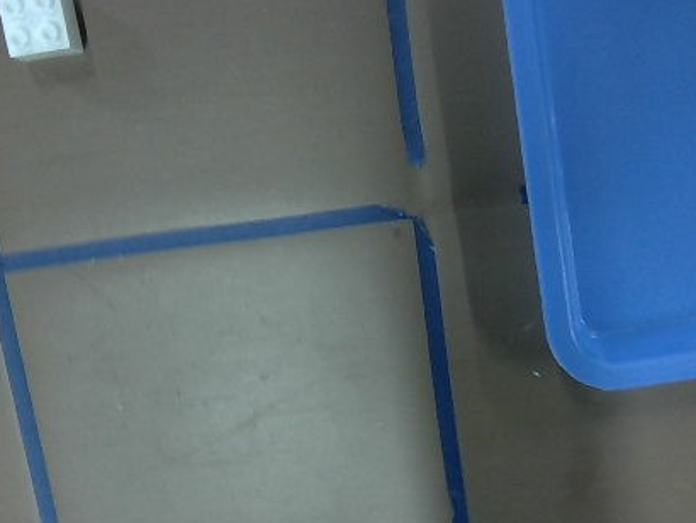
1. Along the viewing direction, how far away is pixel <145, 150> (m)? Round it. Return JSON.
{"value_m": 0.43}
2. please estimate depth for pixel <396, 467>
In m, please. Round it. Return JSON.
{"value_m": 0.45}
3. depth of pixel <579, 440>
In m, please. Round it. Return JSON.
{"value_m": 0.44}
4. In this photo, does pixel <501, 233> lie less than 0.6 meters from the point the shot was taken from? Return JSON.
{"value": true}
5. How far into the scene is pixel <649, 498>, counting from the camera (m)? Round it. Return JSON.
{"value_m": 0.45}
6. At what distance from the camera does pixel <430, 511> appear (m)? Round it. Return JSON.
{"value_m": 0.45}
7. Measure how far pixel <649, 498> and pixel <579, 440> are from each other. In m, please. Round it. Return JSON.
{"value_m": 0.06}
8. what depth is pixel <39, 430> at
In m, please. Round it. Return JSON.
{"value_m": 0.46}
